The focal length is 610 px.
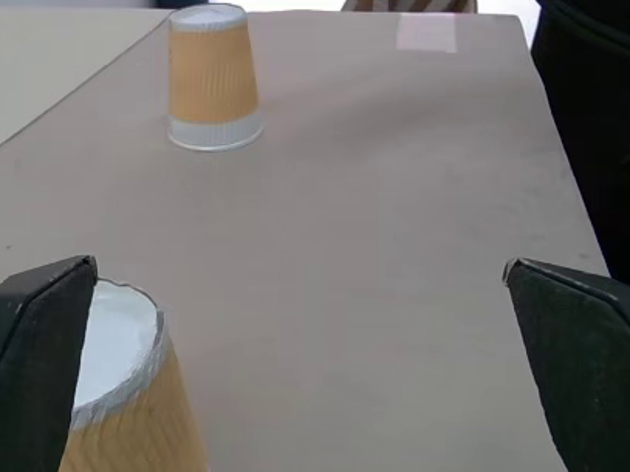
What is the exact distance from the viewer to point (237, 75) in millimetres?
410

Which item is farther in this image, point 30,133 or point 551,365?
point 30,133

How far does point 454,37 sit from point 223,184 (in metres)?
0.350

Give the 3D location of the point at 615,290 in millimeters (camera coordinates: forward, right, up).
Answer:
(84, 39, -7)

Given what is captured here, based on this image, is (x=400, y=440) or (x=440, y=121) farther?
(x=440, y=121)

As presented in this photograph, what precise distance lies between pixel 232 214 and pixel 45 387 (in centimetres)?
27.5

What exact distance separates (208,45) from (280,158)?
8.7 cm

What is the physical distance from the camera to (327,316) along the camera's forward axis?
27.6 centimetres

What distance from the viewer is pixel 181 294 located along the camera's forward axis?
0.287 m

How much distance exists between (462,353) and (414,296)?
4.0 centimetres

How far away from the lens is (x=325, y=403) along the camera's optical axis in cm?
23.5

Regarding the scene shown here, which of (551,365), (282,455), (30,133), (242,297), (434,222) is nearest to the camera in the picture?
(551,365)

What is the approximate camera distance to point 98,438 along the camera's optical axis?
136 mm

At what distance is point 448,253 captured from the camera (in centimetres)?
31.7

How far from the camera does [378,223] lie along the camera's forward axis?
13.38 inches

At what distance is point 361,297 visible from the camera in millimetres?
287

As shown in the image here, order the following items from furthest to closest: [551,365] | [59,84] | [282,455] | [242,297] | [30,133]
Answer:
[59,84]
[30,133]
[242,297]
[282,455]
[551,365]

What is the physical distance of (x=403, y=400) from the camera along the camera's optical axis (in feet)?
0.778

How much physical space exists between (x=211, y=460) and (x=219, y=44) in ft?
0.900

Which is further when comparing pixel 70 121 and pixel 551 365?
pixel 70 121

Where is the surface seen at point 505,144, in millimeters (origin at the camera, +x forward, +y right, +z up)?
(418, 124, 61)

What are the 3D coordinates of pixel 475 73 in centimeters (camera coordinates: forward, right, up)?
(53.2, 13.5, 13.8)

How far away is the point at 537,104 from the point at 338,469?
35.6cm
